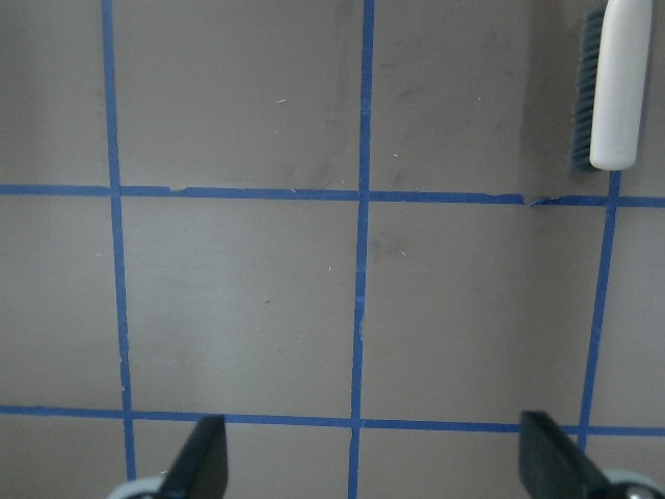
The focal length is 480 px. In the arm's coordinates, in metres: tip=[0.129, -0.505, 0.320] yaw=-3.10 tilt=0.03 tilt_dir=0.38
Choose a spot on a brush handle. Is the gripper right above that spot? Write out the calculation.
Brush handle: at (627, 23)
Spot straight below the gripper: (358, 272)
Offset right in the image: about 0.214 m
Offset up in the image: about 0.206 m
Image right, in the arm's axes = (cos(yaw), sin(yaw)) = (cos(-3.10), sin(-3.10)) = (-0.999, -0.042)
Image up, in the arm's axes = (-sin(yaw), cos(yaw)) = (0.042, -0.999)
Move = offset right * image right + offset up * image up = 0.214 * (-0.999, -0.042) + 0.206 * (0.042, -0.999) = (-0.205, -0.215) m
Goal = tip + move = (0.129, -0.505) + (-0.205, -0.215) = (-0.076, -0.720) m
Length of the move = sqrt((-0.205)^2 + (-0.215)^2) = 0.297 m
Lined up (within 0.02 m)? 0.297 >= 0.02, so no
